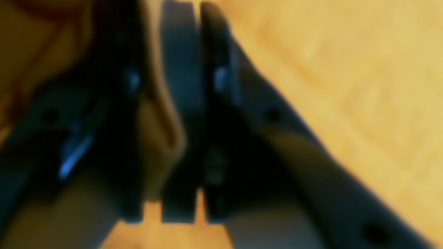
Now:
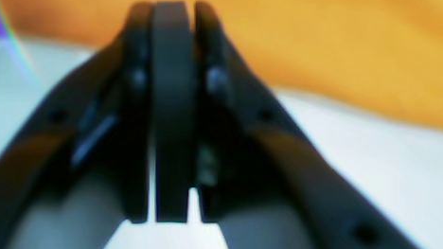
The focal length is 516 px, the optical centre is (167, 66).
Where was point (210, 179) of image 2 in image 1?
on the gripper
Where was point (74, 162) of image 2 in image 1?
on the gripper
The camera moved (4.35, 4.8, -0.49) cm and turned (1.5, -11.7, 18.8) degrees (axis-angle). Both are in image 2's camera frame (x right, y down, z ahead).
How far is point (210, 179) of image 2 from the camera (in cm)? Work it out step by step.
Match in image 1: it moves with the camera, so can't triangulate
Estimated depth ≈ 9.8 cm
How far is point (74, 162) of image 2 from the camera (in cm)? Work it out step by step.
Match in image 1: it moves with the camera, so can't triangulate
Estimated depth ≈ 7.9 cm
